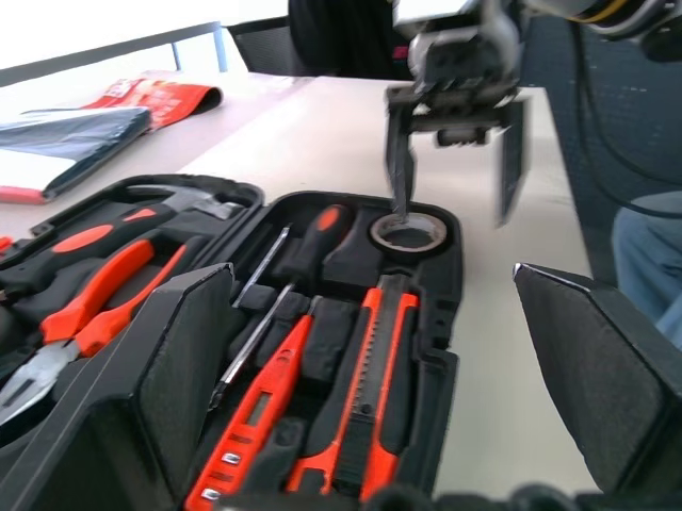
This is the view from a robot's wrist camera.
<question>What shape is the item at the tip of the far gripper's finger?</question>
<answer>It is a round ring with an open centre.</answer>
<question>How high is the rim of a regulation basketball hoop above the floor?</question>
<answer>10 feet (about 3.05 m)</answer>
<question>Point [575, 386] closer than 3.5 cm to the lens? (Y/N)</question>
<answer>N</answer>
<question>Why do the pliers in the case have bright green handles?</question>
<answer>They don't; the handles are orange-red and black.</answer>
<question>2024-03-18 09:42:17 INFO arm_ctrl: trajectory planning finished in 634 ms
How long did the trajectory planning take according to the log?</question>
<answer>634 ms</answer>
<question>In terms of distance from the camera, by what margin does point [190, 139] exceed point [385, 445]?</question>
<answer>about 35.9 cm</answer>
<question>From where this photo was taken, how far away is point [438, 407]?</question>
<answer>about 17.5 cm</answer>
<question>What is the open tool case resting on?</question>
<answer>A pale tabletop</answer>
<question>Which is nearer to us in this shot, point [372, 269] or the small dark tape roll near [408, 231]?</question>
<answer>point [372, 269]</answer>
